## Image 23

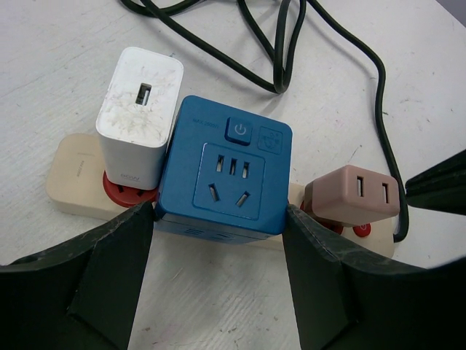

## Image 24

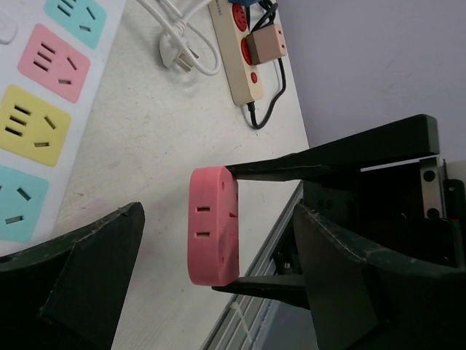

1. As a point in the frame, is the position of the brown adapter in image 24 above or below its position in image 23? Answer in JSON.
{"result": "above"}
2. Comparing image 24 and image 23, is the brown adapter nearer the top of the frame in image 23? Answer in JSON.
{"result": "no"}
